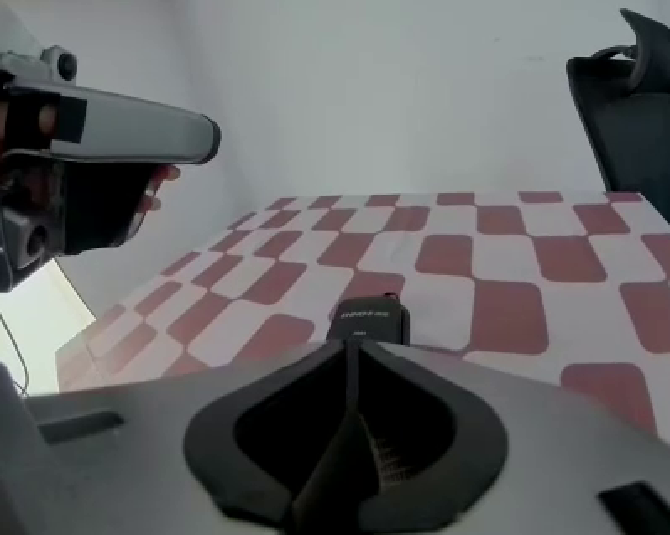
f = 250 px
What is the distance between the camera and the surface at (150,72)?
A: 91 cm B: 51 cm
A
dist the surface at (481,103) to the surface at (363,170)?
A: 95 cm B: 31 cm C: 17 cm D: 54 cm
D
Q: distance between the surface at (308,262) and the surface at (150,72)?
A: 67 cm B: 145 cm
B
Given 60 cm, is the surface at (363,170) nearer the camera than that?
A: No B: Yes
A
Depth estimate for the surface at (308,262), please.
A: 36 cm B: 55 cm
A
